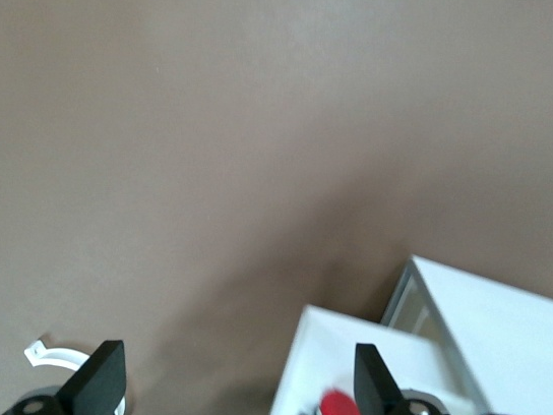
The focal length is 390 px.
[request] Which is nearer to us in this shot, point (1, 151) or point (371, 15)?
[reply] point (371, 15)
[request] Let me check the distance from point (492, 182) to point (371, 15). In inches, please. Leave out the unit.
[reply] 8.1
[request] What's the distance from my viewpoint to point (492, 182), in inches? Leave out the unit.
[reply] 15.9
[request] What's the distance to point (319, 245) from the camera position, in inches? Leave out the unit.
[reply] 17.6
